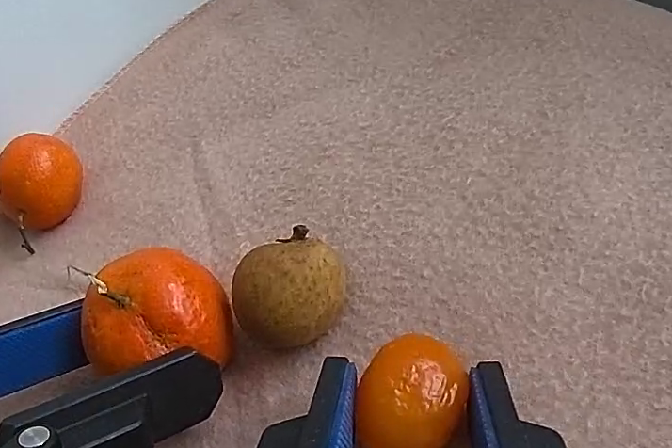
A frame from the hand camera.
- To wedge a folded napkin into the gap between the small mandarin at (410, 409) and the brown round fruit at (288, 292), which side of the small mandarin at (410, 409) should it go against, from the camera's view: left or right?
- Left.
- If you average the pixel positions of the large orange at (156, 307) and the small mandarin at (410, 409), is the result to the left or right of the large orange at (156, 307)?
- Right.
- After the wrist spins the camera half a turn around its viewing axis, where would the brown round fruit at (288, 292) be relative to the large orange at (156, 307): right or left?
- Left.
